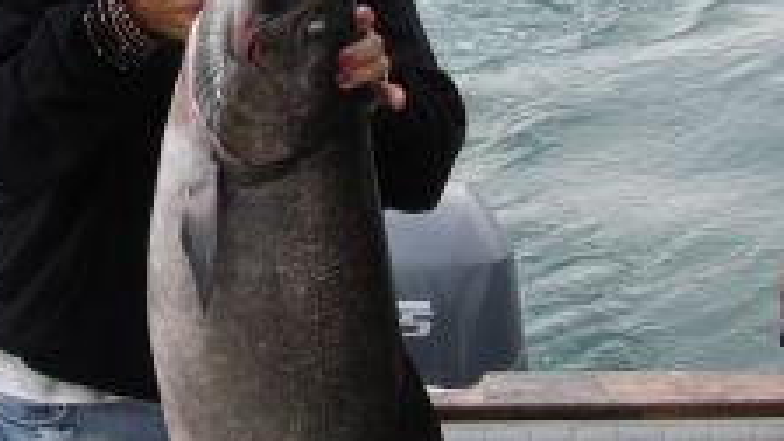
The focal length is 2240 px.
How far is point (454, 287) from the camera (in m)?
3.846
